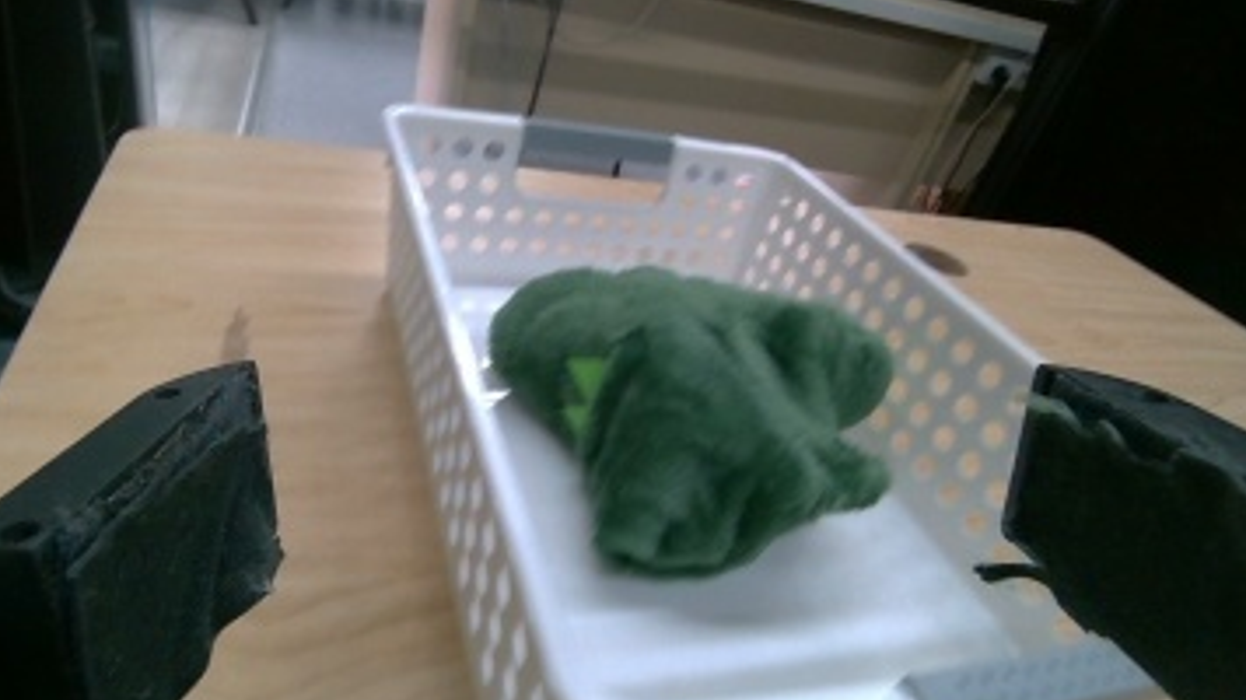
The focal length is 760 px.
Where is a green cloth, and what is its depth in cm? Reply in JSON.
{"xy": [684, 414], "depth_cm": 24.3}
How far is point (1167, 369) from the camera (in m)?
0.50
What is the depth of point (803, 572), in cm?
27.3
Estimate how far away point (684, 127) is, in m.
1.67
